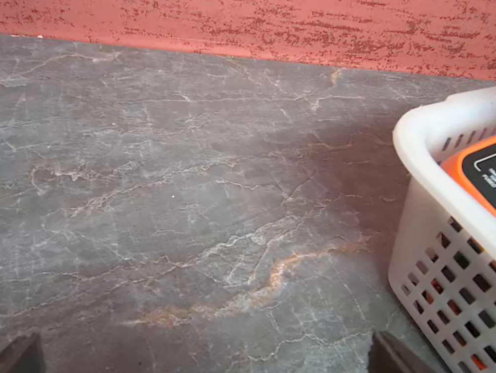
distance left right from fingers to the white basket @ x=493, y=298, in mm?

It's 120 mm to the right.

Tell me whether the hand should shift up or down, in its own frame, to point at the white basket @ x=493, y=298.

Go down.

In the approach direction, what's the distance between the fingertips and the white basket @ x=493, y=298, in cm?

Still 3.7 cm.

